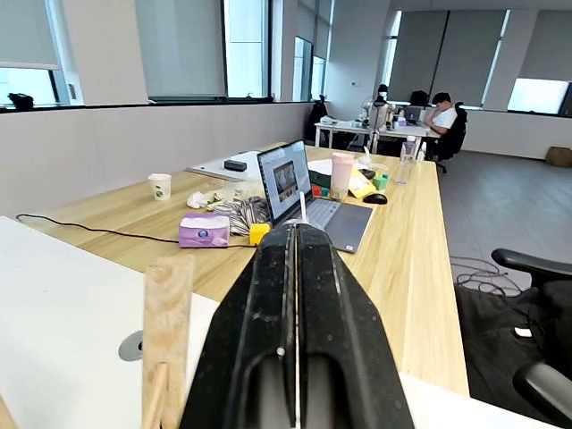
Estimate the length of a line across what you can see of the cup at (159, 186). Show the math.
Real span ≈ 10.3 cm
Edge pixels: (159, 173), (159, 200)
Span in pixels = 200 − 173 = 27 px
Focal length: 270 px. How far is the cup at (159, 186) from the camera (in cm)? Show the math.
Distance from the camera = focal length × real span / span in pixels = 270 × 10.3 / 27 = 103.0 cm
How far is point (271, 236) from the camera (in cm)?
8.3
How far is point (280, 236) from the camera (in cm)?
8.2
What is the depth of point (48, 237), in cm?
73.1
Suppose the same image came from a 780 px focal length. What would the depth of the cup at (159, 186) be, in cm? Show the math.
Distance from the camera = focal length × real span / span in pixels = 780 × 10.3 / 27 = 297.6 cm
